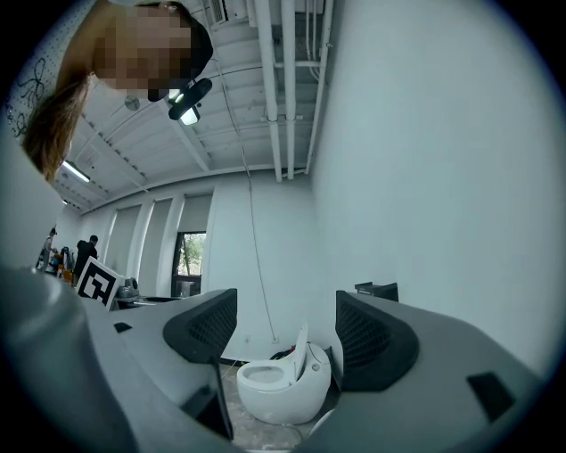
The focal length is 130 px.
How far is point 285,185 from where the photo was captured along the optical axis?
1998 millimetres

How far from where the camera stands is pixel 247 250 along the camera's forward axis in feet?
5.478

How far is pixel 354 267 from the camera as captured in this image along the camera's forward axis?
767 mm

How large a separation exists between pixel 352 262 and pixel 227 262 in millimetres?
1441

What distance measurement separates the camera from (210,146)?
1.689m

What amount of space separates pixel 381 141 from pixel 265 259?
1.544 m

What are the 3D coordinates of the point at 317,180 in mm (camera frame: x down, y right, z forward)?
(-568, 430, 1588)

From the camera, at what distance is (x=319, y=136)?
4.349ft

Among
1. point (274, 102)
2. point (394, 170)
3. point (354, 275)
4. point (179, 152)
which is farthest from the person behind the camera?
point (179, 152)

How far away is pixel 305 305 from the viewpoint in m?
1.401

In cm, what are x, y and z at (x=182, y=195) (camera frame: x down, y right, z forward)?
(-57.6, -189.7, 216.3)

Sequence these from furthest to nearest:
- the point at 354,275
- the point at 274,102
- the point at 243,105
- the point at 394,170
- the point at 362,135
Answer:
the point at 243,105 → the point at 274,102 → the point at 354,275 → the point at 362,135 → the point at 394,170

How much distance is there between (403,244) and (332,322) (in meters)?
1.097

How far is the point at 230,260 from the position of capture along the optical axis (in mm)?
1631

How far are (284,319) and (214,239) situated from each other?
1.362 meters

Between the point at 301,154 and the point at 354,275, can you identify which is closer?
the point at 354,275

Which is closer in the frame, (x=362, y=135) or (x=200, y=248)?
(x=362, y=135)

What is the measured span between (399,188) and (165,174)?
3.232 meters

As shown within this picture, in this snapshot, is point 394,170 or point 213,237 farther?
point 213,237

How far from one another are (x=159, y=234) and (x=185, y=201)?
0.773 metres

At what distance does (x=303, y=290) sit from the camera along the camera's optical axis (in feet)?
4.803

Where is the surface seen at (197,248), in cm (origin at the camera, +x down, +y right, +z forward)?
(36.7, -142.5, 201.7)

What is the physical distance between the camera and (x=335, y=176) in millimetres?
1011
